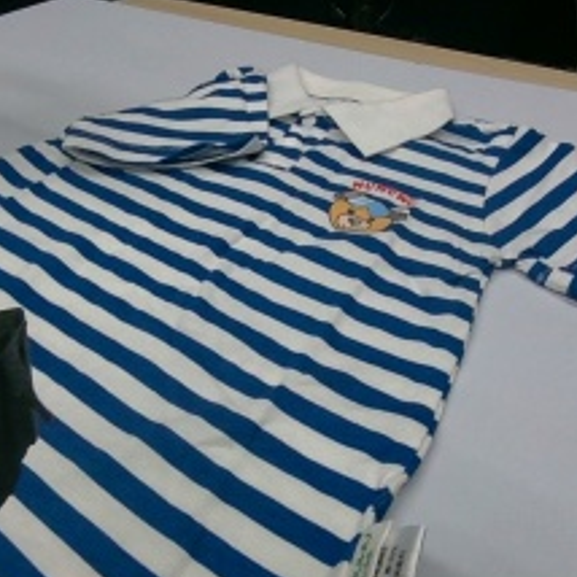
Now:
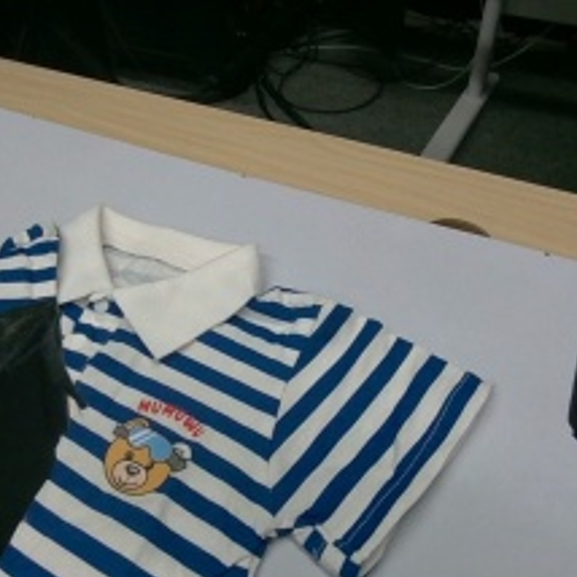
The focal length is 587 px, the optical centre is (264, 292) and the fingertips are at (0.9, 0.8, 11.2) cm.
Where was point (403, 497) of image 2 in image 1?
out of view
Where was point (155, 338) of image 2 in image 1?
[365, 140]
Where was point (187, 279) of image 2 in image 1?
[389, 105]
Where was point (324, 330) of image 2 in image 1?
[520, 147]
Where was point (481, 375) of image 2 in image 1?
out of view
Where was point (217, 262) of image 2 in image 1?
[414, 96]
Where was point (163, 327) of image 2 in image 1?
[371, 133]
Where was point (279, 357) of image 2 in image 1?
[480, 160]
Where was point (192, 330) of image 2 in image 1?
[398, 138]
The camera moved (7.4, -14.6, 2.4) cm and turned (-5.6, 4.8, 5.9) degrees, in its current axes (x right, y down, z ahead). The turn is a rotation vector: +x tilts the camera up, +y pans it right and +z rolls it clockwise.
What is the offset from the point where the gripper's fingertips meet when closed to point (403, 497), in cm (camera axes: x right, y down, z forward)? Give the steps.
Same point in image 1: out of view, so can't triangulate
Depth ≈ 23.9 cm
Right of the camera = (x − centre x) × depth ÷ focal length = (403 − 264) × 23.9 ÷ 587 = 5.7 cm
Down from the camera = (y − centre y) × depth ÷ focal length = (497 − 292) × 23.9 ÷ 587 = 8.3 cm
Offset = (right, down, depth) − fingertips = (5.7, 8.3, 23.9) − (0.9, 0.8, 11.2) = (4.8, 7.5, 12.7) cm
Would the fingertips close on that exact spot? no
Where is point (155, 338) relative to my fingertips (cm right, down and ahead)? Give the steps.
Same point in image 1: (365, 140)
Lens distortion: small
With the camera's turn undone = (365, 140) rotated by (5.6, -4.8, -5.9) degrees = (298, 72)
Shift in y = 72 − 338 = -266 px
Pixels from centre = 72 − 292 = -220 px
Depth = (focal length × move down − pixels from centre × move ahead) ÷ shift = (587 × (-14.6) − (-220) × 2.4) ÷ (-266) = (-8570.2 − (-528)) ÷ (-266) = -8042.2 ÷ (-266) = 30.2 cm
Right of the camera = (x − centre x) × depth ÷ focal length = (155 − 264) × 30.2 ÷ 587 = -5.6 cm
Down from the camera = (y − centre y) × depth ÷ focal length = (338 − 292) × 30.2 ÷ 587 = 2.4 cm
Offset = (right, down, depth) − fingertips = (-5.6, 2.4, 30.2) − (0.9, 0.8, 11.2) = (-6.5, 1.6, 19.0) cm
Would the fingertips close on that exact spot? no
